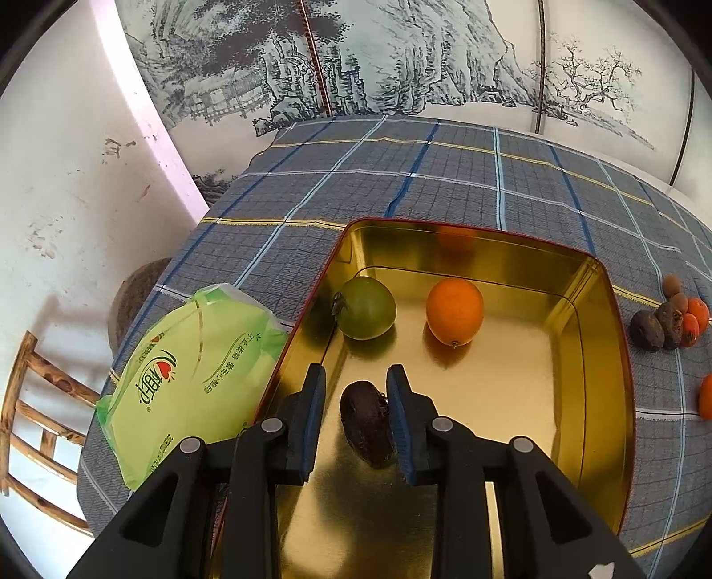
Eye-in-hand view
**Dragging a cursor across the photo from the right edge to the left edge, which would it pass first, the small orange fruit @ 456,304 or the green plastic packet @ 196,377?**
the small orange fruit

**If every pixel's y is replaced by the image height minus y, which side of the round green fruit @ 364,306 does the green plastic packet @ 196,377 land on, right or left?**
left

